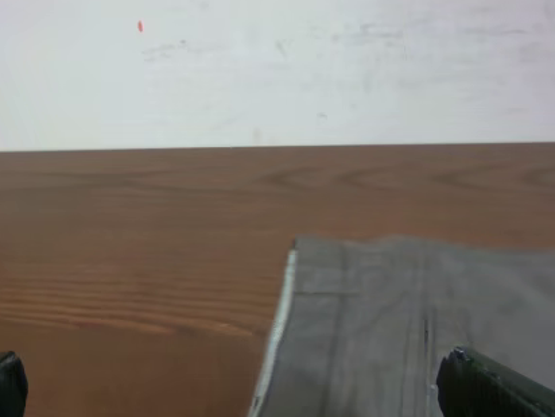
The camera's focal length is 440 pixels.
sensor-to-point at (x=103, y=12) distance: 508 mm
the point at (x=134, y=336)/the point at (x=477, y=262) closer to camera: the point at (x=134, y=336)
extra camera distance the point at (x=387, y=261) compared to the point at (x=24, y=347): 87 mm
distance camera to the point at (x=276, y=271): 377 mm
depth of the point at (x=243, y=238): 421 mm
